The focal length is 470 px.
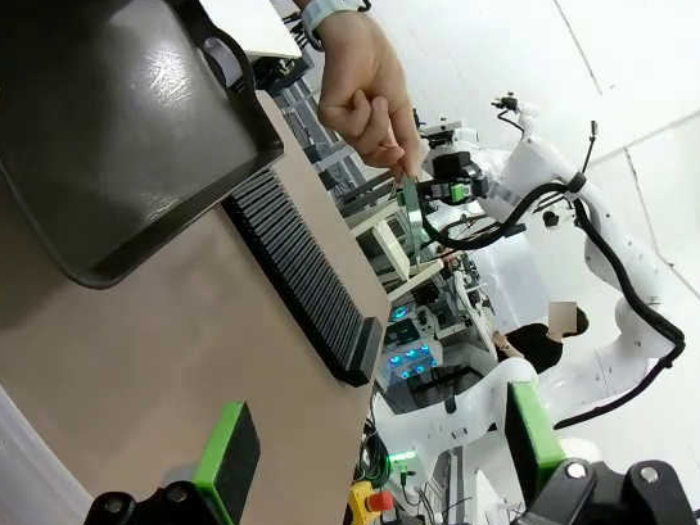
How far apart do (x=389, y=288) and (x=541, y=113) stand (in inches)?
102.84

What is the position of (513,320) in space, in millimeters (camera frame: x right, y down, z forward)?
(947, 335, 2578)

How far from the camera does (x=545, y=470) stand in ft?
0.323

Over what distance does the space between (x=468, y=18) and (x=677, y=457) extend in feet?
12.589

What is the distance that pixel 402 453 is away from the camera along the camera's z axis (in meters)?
0.982

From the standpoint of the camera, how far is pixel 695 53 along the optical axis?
10.741ft

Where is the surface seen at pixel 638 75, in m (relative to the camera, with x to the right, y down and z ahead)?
(2.689, -1.779, 3.525)

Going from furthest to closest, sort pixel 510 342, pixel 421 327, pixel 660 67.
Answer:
1. pixel 660 67
2. pixel 421 327
3. pixel 510 342

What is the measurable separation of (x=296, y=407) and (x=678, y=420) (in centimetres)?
320.2

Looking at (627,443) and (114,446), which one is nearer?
(114,446)

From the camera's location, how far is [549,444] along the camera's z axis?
10.6 cm

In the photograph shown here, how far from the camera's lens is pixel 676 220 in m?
4.052

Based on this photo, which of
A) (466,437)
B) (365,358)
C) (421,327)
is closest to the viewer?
(365,358)

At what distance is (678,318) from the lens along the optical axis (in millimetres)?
3334

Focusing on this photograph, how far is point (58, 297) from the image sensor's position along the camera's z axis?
348 mm

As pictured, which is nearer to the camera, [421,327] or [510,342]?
[510,342]

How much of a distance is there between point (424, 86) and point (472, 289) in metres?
2.139

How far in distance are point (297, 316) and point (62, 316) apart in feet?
1.298

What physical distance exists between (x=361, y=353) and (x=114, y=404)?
0.481 m

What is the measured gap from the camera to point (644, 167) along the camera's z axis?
12.799 feet

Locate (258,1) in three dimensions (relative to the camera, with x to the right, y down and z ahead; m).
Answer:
(-0.279, -0.784, 1.233)

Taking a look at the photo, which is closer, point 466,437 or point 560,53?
point 466,437

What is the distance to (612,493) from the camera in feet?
0.286
